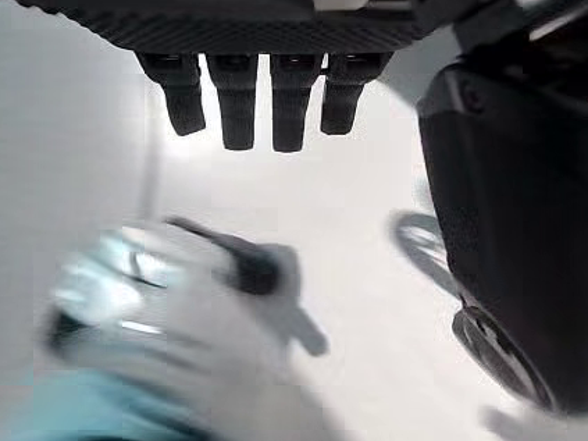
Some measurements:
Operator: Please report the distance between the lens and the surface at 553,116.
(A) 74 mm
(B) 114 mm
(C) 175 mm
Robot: (B)
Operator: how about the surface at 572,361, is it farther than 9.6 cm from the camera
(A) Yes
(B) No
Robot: (A)
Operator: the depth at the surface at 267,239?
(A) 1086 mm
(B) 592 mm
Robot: (B)
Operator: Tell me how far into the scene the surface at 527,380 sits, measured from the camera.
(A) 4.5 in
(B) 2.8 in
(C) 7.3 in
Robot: (C)
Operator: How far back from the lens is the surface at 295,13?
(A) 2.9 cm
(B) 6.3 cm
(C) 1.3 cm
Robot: (B)
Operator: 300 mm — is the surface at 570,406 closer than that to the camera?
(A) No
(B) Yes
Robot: (B)
